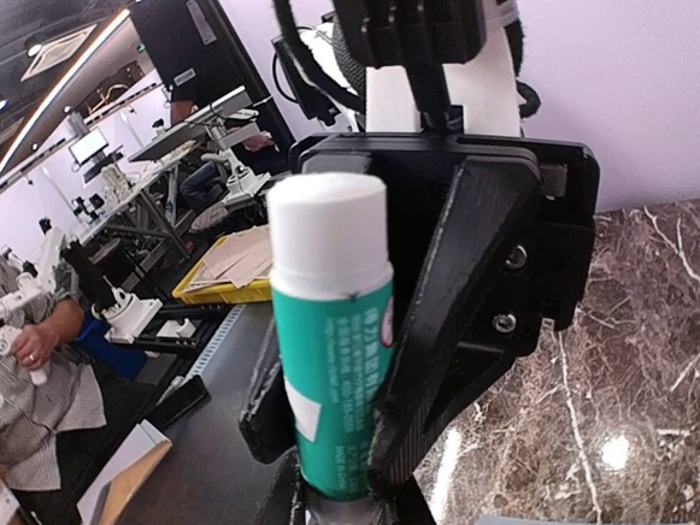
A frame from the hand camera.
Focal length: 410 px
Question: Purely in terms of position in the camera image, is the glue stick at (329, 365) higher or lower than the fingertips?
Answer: Higher.

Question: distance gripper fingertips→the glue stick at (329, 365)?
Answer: 4.7 centimetres.

